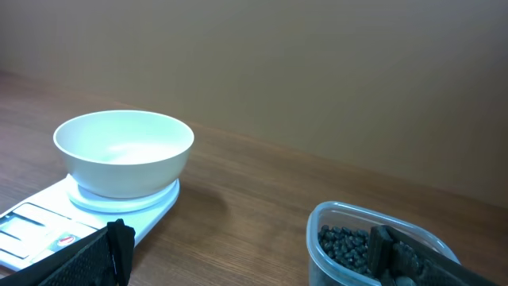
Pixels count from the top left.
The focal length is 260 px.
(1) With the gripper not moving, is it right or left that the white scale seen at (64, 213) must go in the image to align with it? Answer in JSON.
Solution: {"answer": "right"}
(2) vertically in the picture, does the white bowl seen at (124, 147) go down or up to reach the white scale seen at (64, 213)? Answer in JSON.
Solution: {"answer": "down"}
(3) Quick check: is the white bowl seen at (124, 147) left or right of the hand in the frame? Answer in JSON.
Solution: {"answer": "left"}
